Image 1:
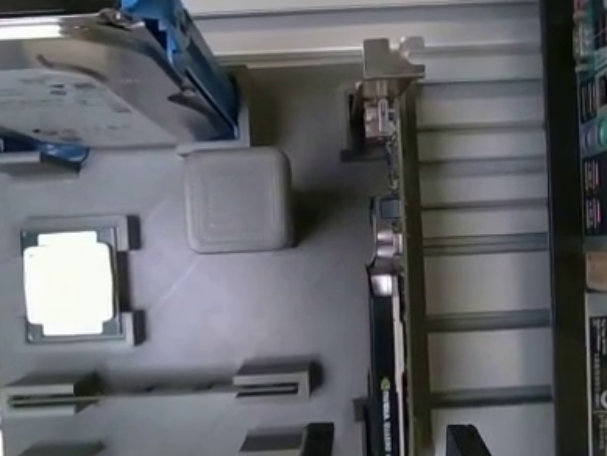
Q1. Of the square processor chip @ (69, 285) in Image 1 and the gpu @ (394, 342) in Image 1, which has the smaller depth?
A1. gpu

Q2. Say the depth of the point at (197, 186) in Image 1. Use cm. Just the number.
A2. 17.2

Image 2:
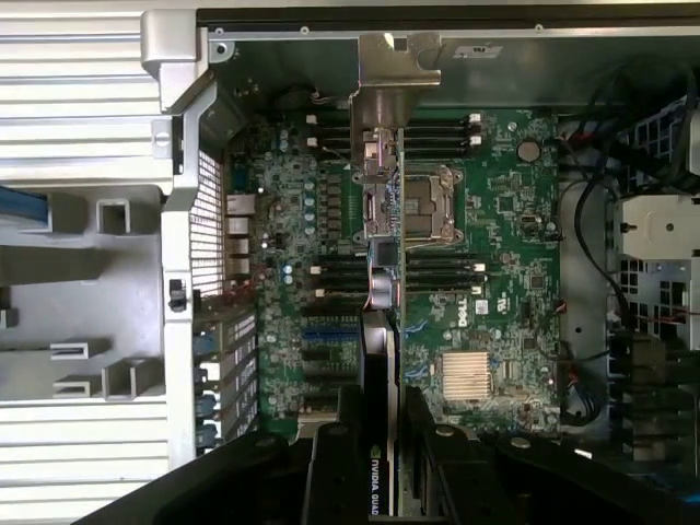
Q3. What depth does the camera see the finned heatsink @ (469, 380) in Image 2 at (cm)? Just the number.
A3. 40.0

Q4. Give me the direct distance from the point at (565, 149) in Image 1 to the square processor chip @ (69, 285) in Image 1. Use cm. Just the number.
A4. 24.4

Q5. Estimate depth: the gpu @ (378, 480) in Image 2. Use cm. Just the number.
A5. 14.8

